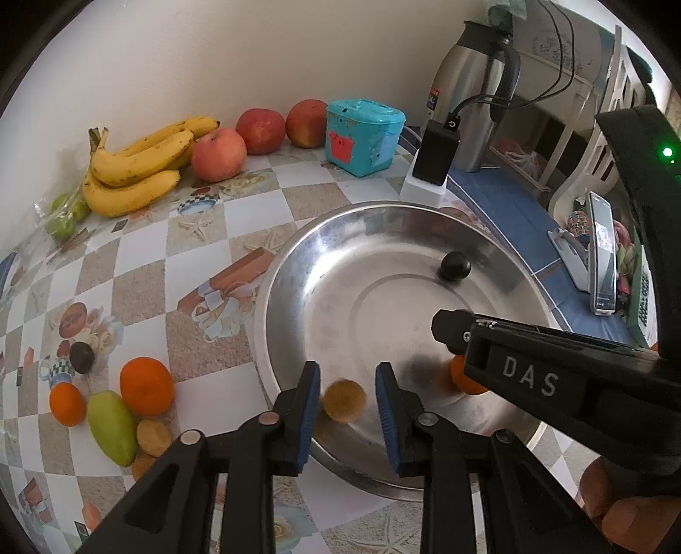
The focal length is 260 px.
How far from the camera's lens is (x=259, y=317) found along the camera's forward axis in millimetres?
151

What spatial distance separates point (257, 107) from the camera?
321 mm

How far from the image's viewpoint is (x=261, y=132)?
28.4 cm

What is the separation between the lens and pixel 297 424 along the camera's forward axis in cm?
7.5

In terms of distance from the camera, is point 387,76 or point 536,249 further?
point 387,76

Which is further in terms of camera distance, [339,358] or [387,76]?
[387,76]

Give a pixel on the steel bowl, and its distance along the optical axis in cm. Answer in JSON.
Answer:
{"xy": [298, 256], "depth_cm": 18.6}

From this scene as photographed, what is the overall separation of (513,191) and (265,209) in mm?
398

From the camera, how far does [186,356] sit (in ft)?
0.533

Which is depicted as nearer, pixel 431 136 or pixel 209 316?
pixel 209 316

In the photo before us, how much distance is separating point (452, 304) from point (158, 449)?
0.247 metres

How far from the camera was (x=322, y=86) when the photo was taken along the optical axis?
0.330 metres

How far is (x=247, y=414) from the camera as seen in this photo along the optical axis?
0.148 meters

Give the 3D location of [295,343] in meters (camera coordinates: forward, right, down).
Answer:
(0.169, -0.033, 0.028)

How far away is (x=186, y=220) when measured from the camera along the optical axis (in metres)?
0.231

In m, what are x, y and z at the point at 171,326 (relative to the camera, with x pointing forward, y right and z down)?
(0.172, -0.135, 0.021)

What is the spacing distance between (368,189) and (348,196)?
3.1cm

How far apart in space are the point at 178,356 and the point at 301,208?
0.180m
